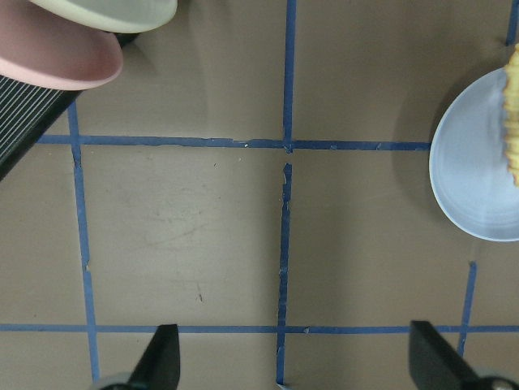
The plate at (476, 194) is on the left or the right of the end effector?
right
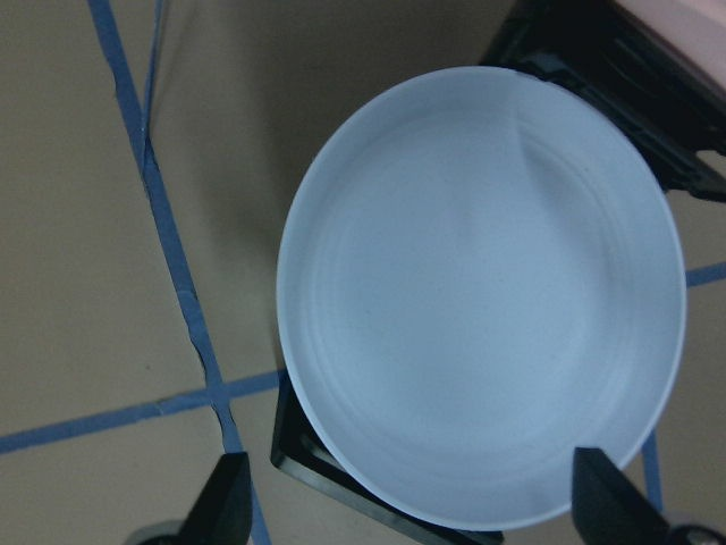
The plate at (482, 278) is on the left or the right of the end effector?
right
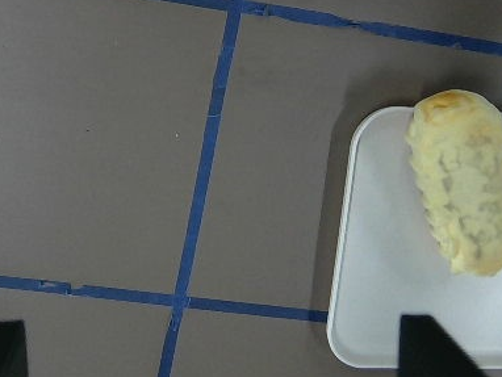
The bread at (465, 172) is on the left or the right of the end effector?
right
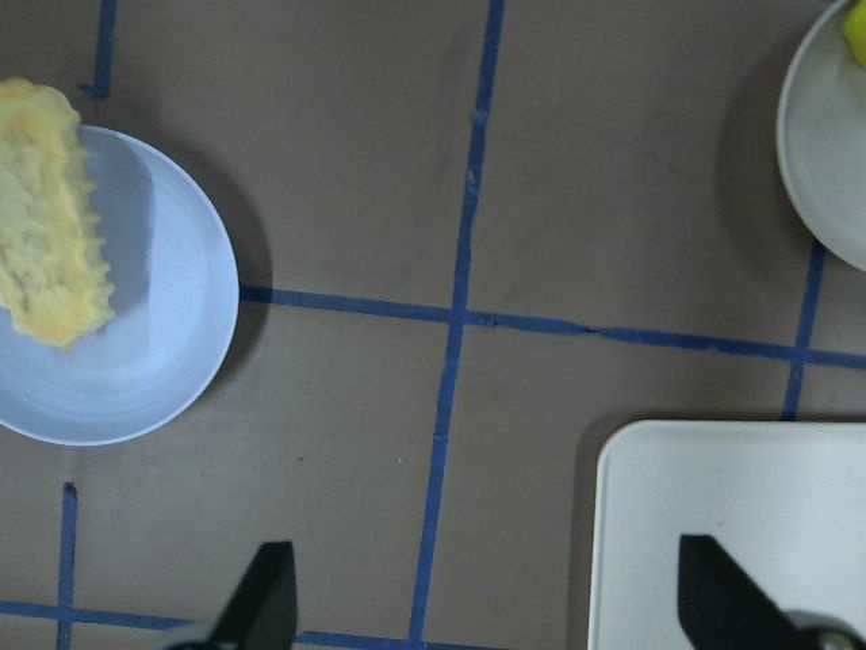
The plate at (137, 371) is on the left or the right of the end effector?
left
